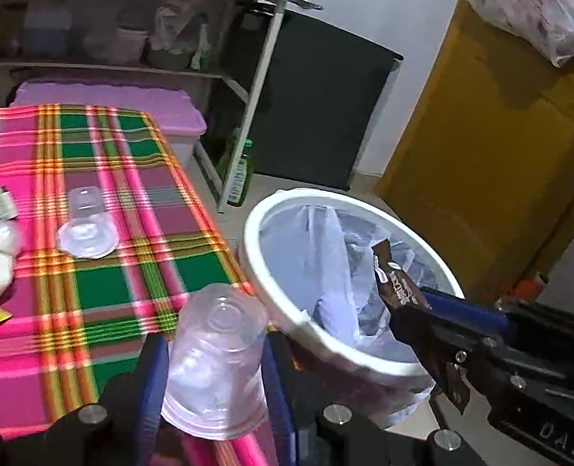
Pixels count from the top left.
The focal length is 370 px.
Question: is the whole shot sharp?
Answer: no, it's a bit soft and blurry

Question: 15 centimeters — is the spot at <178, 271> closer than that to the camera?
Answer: no

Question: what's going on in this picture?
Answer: a robot gripper is holding a pale translucent object at the edge of a table with a plaid cloth, next to a white bin with a plastic liner.

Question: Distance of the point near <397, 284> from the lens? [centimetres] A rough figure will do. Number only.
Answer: 17

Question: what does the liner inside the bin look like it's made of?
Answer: it looks like thin, see-through plastic.

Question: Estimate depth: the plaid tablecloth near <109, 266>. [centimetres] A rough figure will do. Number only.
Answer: 24

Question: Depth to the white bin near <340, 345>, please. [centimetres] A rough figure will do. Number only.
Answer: 25

